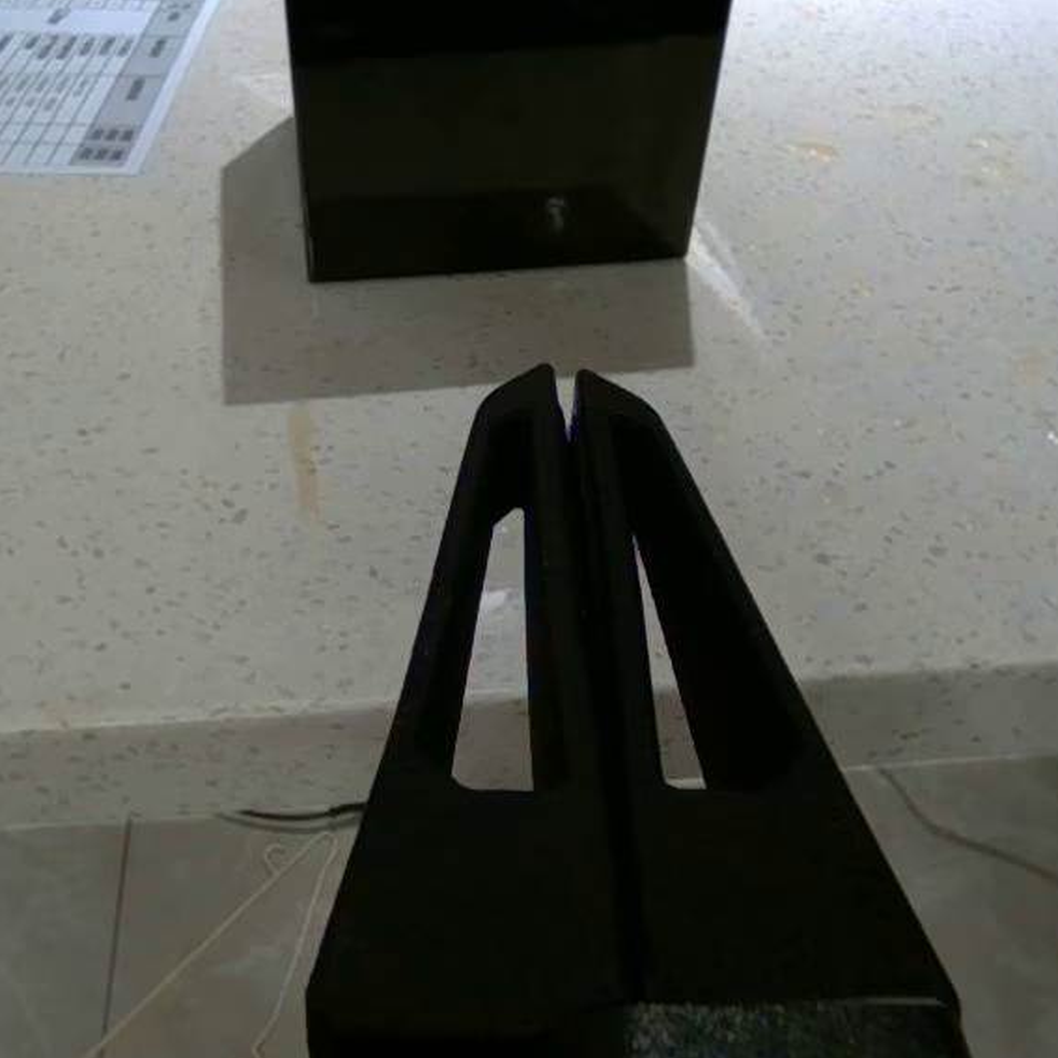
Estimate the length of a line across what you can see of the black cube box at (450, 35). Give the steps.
True size ≈ 12.9 cm
Opposite edges: (290, 35), (723, 35)
Apparent size = 723 − 290 = 433 px
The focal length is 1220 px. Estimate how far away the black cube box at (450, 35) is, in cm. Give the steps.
Distance from the camera = focal length × true size / apparent size = 1220 × 12.9 / 433 = 36.3 cm
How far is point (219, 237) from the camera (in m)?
0.43
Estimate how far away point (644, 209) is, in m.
0.41
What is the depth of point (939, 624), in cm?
30.6
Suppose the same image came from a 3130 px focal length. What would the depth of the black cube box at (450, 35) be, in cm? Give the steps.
Distance from the camera = focal length × true size / apparent size = 3130 × 12.9 / 433 = 93.2 cm
